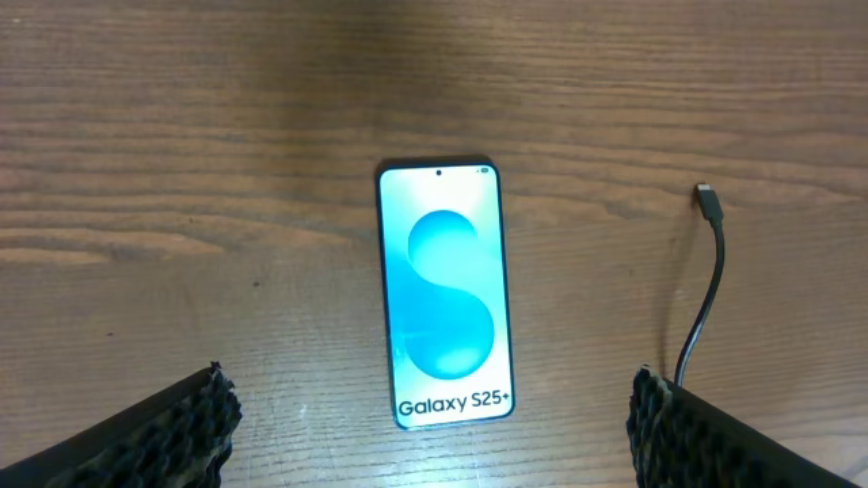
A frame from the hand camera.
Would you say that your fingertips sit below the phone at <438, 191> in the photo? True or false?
true

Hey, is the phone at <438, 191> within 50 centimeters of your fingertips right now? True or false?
true

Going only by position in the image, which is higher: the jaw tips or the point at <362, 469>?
the jaw tips

